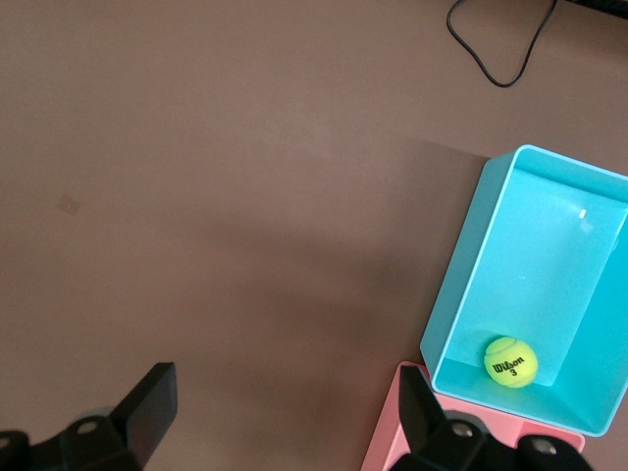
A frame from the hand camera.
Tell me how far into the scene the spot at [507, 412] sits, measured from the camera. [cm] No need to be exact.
48 centimeters.
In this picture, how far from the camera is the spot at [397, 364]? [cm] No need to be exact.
58 centimeters.
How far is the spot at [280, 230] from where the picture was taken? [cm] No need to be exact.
55 centimeters.
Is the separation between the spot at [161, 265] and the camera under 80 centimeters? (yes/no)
Yes.
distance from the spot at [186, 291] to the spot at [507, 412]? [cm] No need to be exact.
47 centimeters.
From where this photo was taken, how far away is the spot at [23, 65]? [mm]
515 millimeters.
